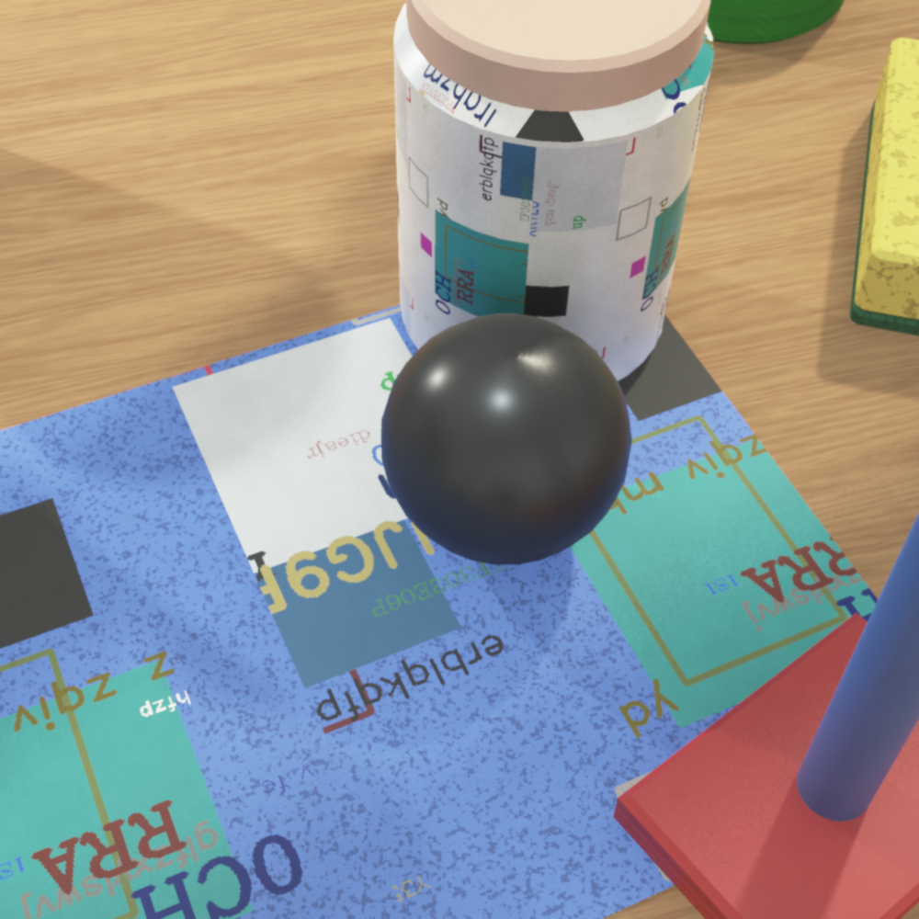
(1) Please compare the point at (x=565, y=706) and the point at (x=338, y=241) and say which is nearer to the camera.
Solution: point at (x=565, y=706)
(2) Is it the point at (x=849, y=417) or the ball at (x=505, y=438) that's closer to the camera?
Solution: ball at (x=505, y=438)
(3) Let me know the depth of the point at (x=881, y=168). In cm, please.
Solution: 45.3
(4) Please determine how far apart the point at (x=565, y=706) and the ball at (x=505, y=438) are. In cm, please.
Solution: 7.4
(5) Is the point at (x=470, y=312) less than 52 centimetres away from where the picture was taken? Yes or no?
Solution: yes
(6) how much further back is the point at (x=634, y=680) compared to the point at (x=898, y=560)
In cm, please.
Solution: 10.6
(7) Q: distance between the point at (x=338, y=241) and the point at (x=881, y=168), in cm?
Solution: 17.8
